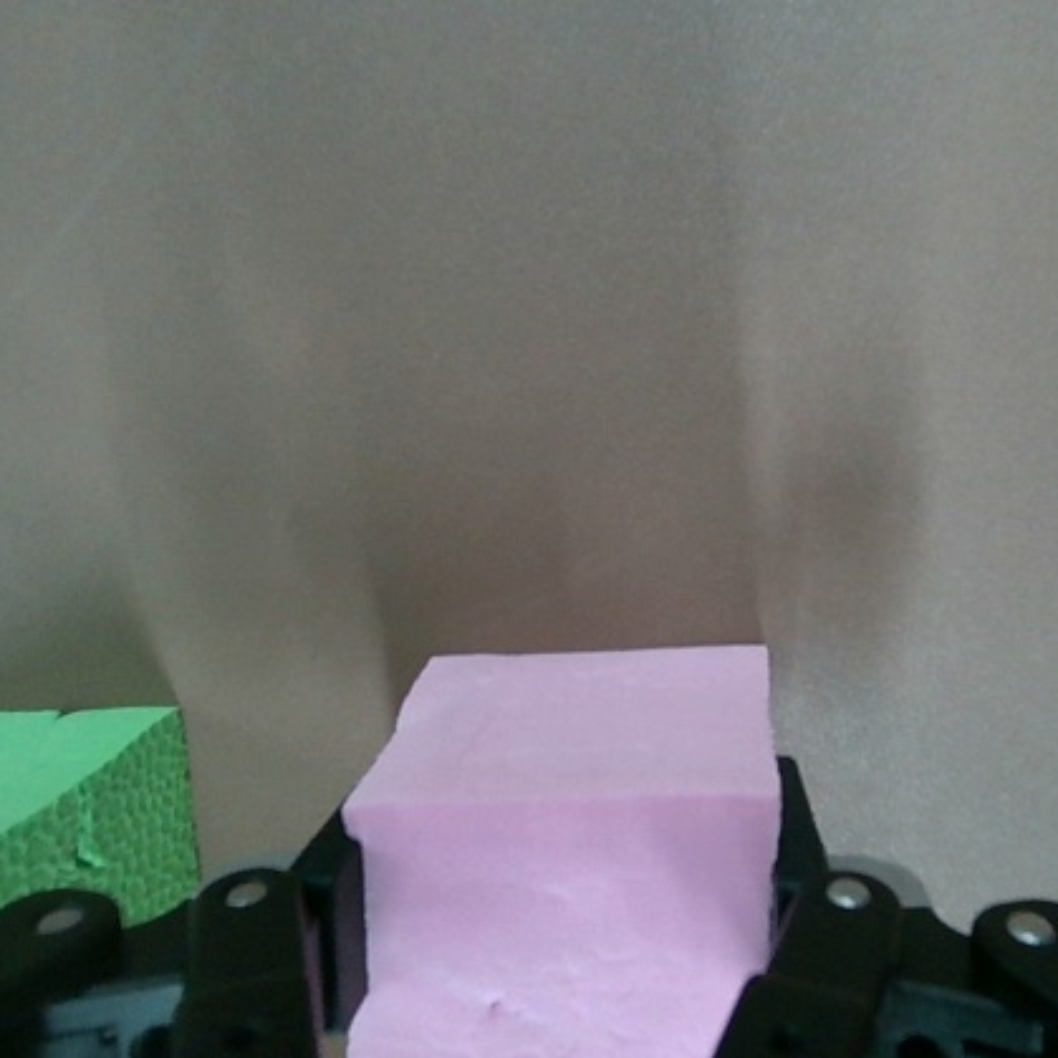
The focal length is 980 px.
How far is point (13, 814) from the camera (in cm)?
14.4
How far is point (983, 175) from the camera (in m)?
0.165
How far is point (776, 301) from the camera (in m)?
0.170
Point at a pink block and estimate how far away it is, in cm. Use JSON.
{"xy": [561, 814], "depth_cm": 12.8}
